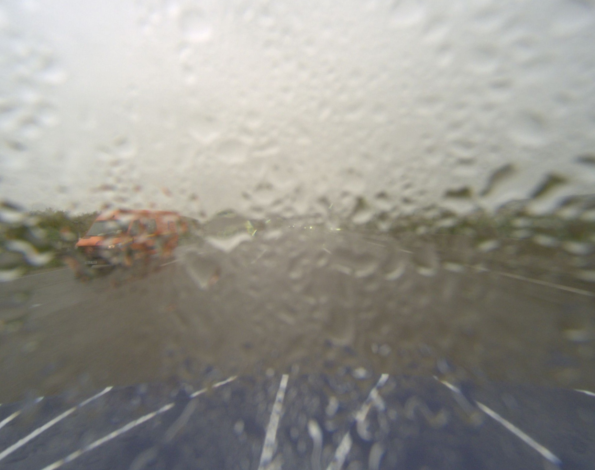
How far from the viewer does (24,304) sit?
6.77 meters

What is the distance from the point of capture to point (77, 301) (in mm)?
7009

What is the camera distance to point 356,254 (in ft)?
50.0

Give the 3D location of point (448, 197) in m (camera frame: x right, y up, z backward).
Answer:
(1.38, 0.35, -2.75)

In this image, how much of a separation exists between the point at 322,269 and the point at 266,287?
352cm

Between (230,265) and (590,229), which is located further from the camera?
(230,265)

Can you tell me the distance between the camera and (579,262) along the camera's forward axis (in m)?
7.27

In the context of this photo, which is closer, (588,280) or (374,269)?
(588,280)

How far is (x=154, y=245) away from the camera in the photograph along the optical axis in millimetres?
14650

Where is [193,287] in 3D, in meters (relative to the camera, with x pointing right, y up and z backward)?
(-2.94, -1.46, -8.17)

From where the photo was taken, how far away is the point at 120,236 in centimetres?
1243

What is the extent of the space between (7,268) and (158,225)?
6.12m

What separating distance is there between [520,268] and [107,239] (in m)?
14.8

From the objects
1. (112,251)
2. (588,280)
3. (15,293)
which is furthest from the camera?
(112,251)

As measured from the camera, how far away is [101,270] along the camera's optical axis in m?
12.1

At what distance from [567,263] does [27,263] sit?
19207 millimetres

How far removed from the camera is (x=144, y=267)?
13.0 meters

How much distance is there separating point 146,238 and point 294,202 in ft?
41.6

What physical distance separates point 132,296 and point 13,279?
785 cm

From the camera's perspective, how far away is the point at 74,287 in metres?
8.82

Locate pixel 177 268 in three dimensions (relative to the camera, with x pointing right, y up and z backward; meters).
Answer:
(-5.03, -1.37, -12.12)

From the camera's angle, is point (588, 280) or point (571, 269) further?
point (571, 269)

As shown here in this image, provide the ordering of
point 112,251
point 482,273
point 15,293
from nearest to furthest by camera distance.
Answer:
point 15,293, point 482,273, point 112,251
